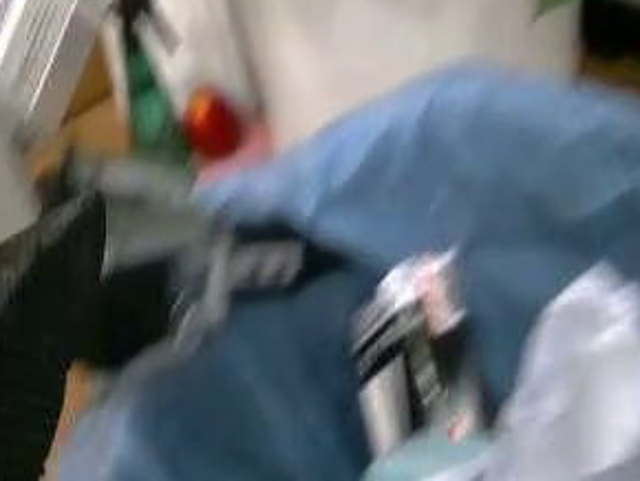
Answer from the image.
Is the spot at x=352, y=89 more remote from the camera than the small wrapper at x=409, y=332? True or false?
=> True
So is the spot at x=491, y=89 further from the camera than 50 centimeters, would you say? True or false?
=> False
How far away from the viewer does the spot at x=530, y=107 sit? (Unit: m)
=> 0.243 meters
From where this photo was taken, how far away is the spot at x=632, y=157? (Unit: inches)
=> 9.2 inches
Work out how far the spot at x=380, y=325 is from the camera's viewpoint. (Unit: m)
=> 0.280 meters
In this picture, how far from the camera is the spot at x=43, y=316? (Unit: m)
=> 0.096 meters
